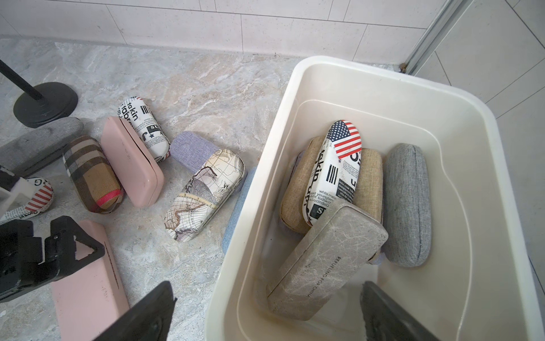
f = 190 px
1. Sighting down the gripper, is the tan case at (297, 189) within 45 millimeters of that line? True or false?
False.
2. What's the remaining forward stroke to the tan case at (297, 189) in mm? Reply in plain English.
Depth-wise, along the approach, the tan case at (297, 189) lies in front of the fingers by 177 millimeters.
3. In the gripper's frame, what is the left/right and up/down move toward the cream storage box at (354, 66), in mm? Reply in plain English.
The sideways and vertical offset from the gripper's axis to the cream storage box at (354, 66) is 112 millimeters to the right and 100 millimeters up.
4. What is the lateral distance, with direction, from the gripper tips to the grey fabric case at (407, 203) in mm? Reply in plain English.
The lateral move that lines the hand up with the grey fabric case at (407, 203) is 177 millimeters to the right.
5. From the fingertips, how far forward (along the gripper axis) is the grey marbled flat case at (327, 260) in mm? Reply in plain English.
Along where the gripper points, the separation between its tips and the grey marbled flat case at (327, 260) is 95 millimeters.
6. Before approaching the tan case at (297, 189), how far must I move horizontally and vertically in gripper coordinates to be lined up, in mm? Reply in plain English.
Aligning the claw with the tan case at (297, 189) in the gripper's own frame takes 46 millimeters to the right and 45 millimeters down.
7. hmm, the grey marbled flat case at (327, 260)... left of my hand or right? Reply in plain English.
Relative to the gripper, the grey marbled flat case at (327, 260) is on the right.
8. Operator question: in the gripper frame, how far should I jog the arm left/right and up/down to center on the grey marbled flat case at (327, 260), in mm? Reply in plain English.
The alignment correction needed for the grey marbled flat case at (327, 260) in the tool frame is 70 millimeters to the right and 84 millimeters down.
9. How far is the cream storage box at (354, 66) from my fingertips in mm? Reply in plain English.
The separation between the fingertips and the cream storage box measures 262 millimeters.
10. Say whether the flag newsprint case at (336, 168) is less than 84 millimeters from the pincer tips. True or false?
False.
